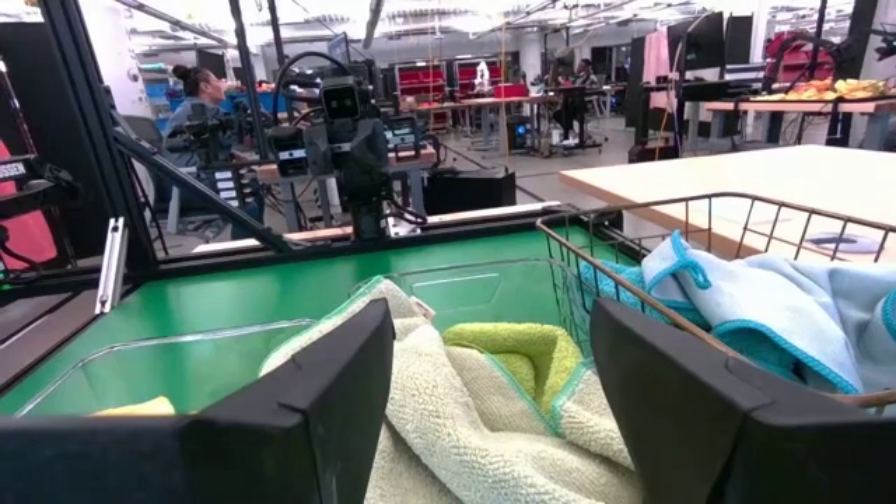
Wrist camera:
Q: What 3D move, in the hand's own frame, puts the fingertips on the towel near [473, 447]?
A: 0.000 m to the left, 0.071 m down and 0.036 m forward from the fingertips.
